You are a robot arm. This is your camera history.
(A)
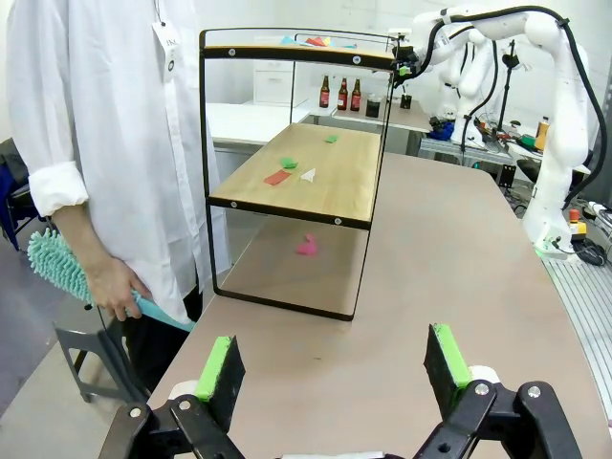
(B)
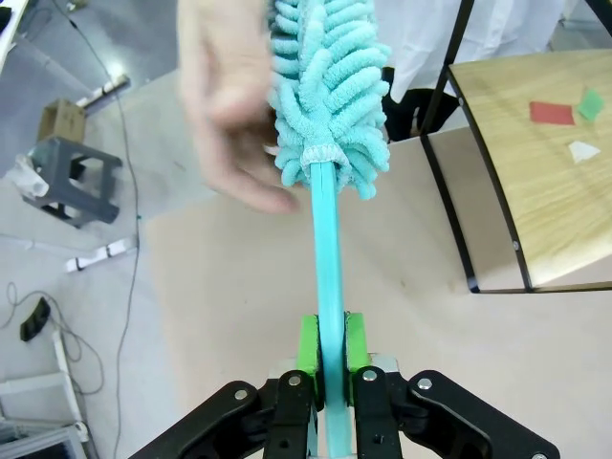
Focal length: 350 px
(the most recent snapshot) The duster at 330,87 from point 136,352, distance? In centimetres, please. 157.5 cm
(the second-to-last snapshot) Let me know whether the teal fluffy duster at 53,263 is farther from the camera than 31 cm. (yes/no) Yes
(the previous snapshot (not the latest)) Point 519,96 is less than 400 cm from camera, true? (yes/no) Yes
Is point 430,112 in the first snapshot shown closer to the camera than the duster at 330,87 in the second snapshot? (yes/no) No
